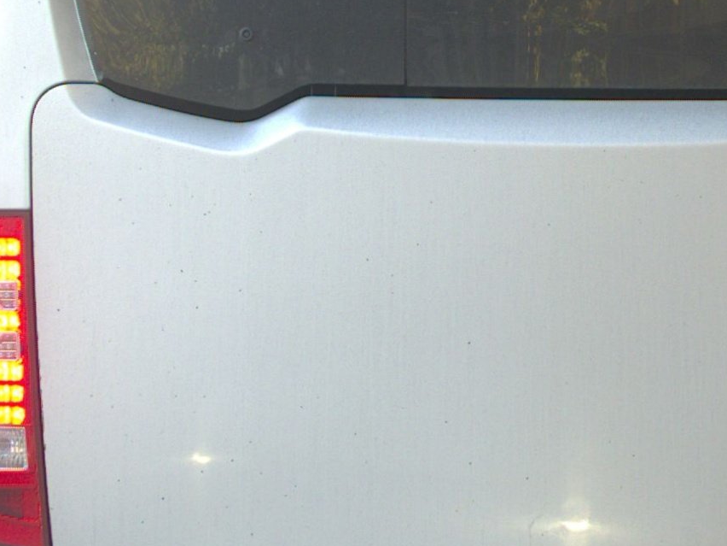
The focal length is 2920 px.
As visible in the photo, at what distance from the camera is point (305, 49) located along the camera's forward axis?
5718 mm

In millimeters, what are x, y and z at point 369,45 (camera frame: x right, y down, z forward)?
(11, -440, 5710)

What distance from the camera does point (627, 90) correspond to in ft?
18.8

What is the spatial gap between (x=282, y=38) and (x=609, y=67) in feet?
2.10

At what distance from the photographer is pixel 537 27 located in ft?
18.7

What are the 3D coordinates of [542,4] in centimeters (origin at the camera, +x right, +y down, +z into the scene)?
(35, -52, 576)

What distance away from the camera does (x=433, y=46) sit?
5.72m

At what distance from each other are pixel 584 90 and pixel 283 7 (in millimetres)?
610

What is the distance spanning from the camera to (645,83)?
5.71 metres

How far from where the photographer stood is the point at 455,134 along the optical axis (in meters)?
5.69

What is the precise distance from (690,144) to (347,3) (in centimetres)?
72

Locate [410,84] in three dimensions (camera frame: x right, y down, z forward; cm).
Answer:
(9, -37, 576)

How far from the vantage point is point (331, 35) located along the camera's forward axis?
5.72m

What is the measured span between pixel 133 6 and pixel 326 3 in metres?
0.38

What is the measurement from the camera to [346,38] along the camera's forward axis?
5713 mm

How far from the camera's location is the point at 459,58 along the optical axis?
5782 mm
